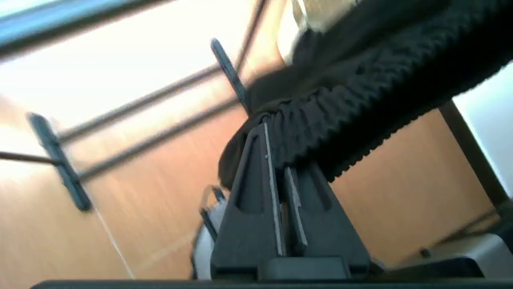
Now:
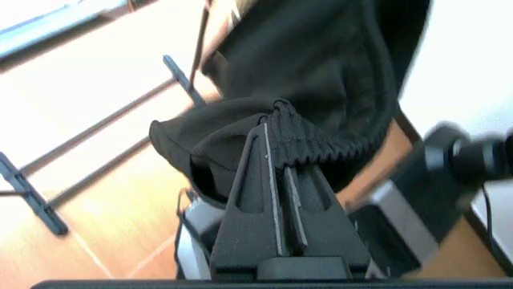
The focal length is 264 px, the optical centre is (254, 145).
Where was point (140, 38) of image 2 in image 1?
[191, 21]
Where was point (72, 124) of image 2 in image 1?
[112, 100]
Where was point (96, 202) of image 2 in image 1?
[122, 183]
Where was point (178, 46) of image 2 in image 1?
[228, 33]
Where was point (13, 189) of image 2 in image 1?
[47, 156]
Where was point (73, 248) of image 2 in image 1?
[93, 226]
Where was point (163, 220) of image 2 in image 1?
[186, 213]
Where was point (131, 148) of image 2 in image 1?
[165, 133]
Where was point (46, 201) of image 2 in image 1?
[77, 173]
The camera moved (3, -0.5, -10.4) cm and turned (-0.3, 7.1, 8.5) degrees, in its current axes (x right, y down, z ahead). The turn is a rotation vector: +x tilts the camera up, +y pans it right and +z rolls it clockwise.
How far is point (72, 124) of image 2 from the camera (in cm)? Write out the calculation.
In image 1: (112, 100)
Lens distortion: small
With the camera's turn undone = (112, 100) rotated by (0.3, -7.1, -8.5) degrees = (61, 121)
Disparity in x = 61 − 72 = -11 px
Pixels from centre = 61 − 254 = -193 px
Depth = (focal length × move right − pixels from centre × move ahead) / disparity = (264 × 3 − (-193) × (-10.4)) / (-11) = (792 − 2007.2) / (-11) = -1215.2 / (-11) = 110.5 cm
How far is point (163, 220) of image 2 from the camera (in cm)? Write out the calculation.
In image 1: (186, 213)
Lens distortion: small
With the camera's turn undone = (186, 213) rotated by (0.3, -7.1, -8.5) degrees = (161, 226)
Disparity in y = 226 − 220 = 6 px, too small to triangulate
Estimated depth ≈ 114.2 cm
